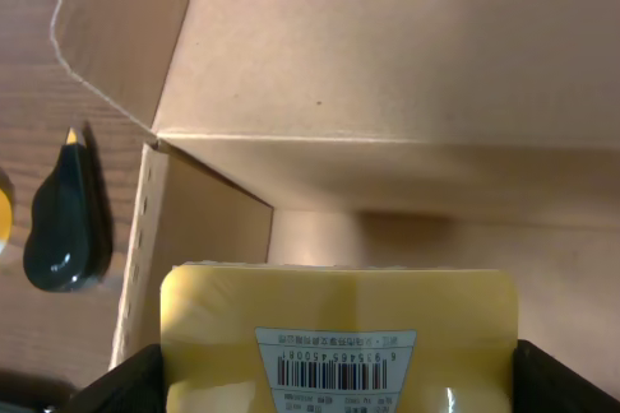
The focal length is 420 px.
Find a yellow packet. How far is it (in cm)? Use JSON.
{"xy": [338, 344], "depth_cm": 7.8}
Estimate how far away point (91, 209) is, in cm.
23.5
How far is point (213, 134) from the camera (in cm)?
12.6
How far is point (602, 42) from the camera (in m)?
0.107
